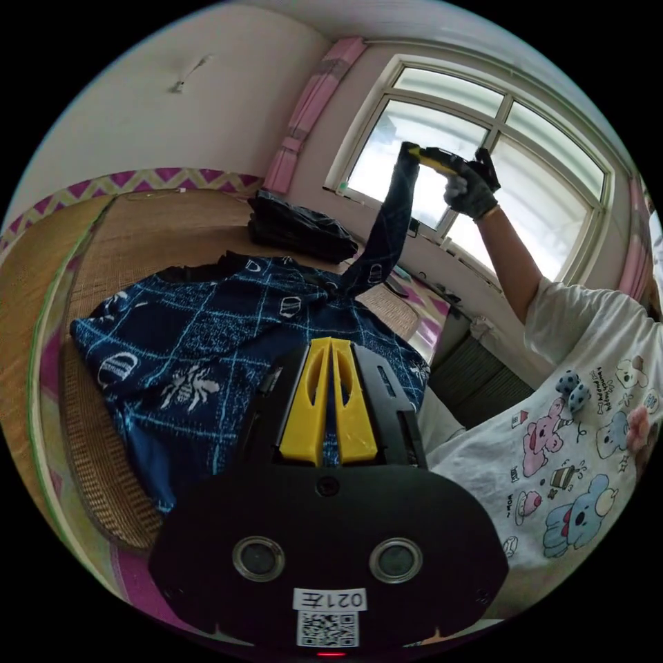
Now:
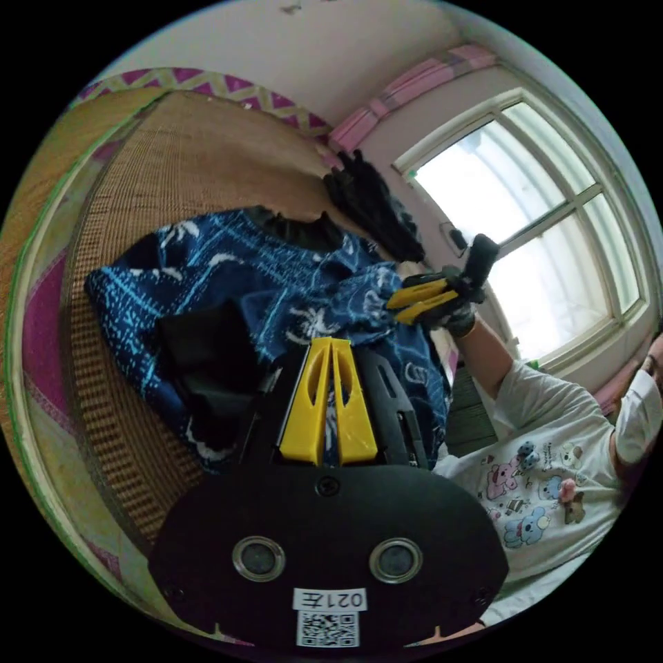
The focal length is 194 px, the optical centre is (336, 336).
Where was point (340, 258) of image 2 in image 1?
[243, 278]
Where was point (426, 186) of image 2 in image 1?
[360, 189]
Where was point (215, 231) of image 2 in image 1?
[138, 292]
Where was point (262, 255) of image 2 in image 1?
[167, 297]
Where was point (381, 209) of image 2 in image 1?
[289, 226]
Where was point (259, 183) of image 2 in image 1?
[177, 252]
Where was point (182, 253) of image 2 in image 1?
[116, 309]
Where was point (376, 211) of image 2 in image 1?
[286, 230]
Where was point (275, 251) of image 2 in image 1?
[177, 291]
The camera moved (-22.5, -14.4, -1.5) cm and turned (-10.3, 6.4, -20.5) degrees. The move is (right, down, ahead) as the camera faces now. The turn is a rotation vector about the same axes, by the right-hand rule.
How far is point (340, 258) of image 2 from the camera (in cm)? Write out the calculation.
Same point in image 1: (243, 278)
Lens distortion: too large to triangulate
Estimated depth ≈ 40.8 cm
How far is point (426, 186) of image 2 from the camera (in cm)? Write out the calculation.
Same point in image 1: (360, 189)
Lens distortion: too large to triangulate
Estimated depth ≈ 139.0 cm
